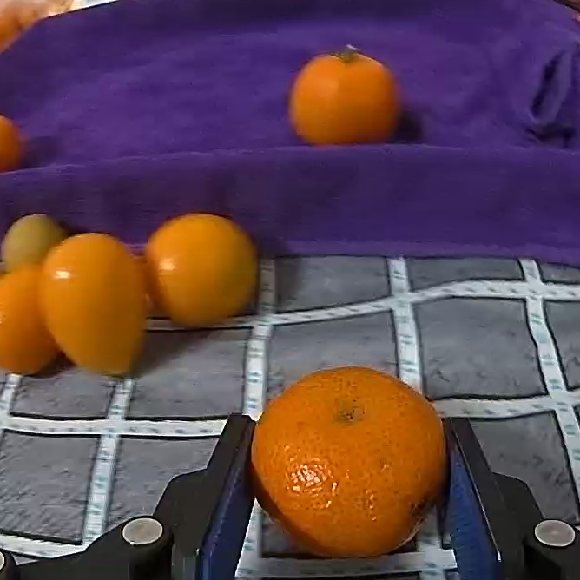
lens-to-purple towel distance: 6.2 in
the large mandarin width (real): 1.5 in
camera depth of the large mandarin: 3.8 in
